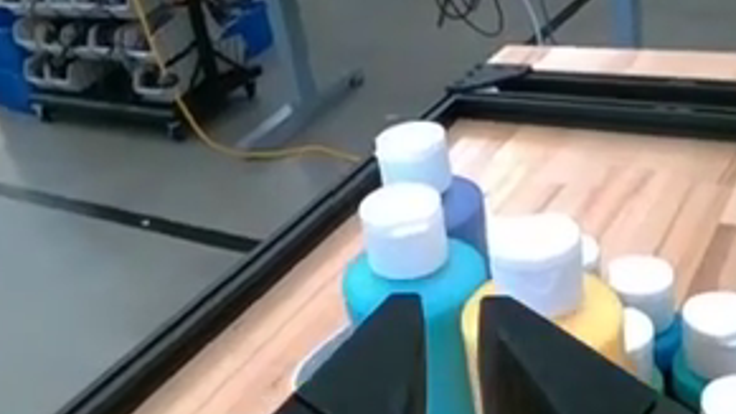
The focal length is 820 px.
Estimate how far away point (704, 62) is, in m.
0.754
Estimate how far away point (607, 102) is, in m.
0.682
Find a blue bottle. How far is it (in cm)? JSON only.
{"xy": [414, 262], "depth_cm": 26.8}
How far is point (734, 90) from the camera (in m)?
0.657
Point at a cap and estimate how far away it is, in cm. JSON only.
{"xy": [534, 242], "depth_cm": 23.8}
